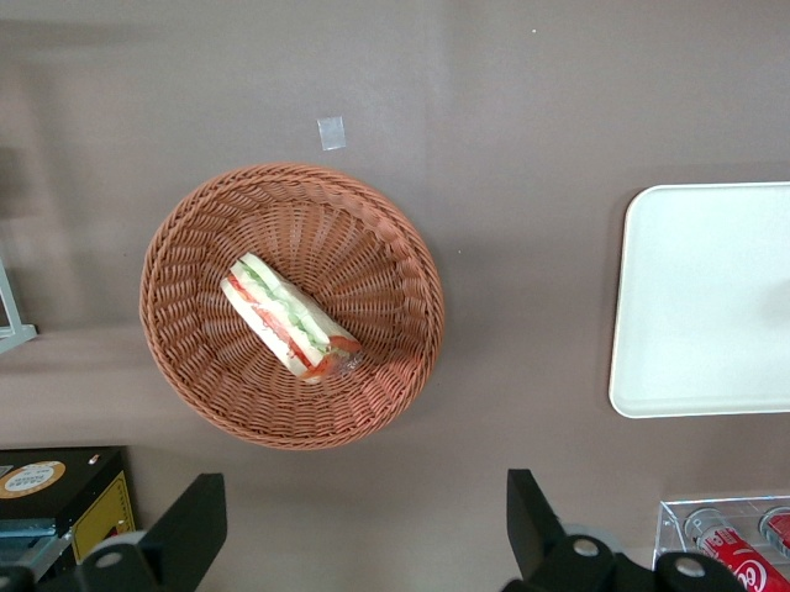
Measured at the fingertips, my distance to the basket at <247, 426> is 38.1 centimeters.
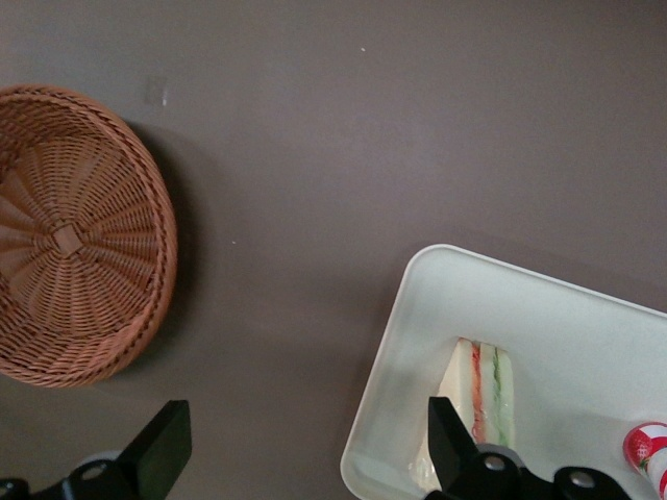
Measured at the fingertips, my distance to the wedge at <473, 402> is 23.2 centimeters.
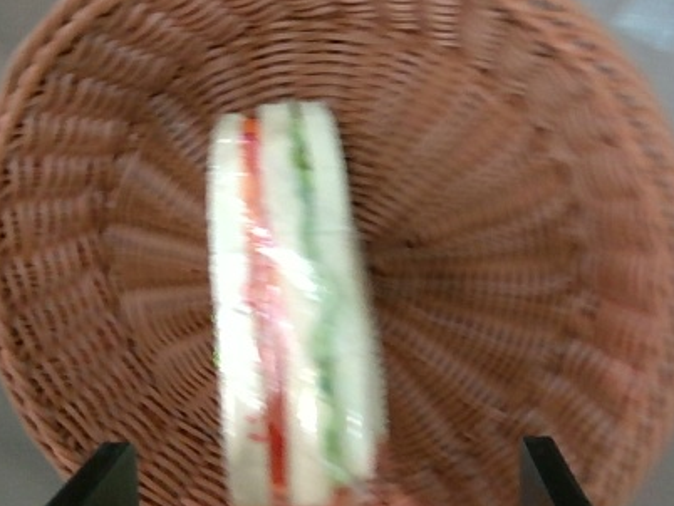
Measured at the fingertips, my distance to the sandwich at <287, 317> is 5.6 centimeters.
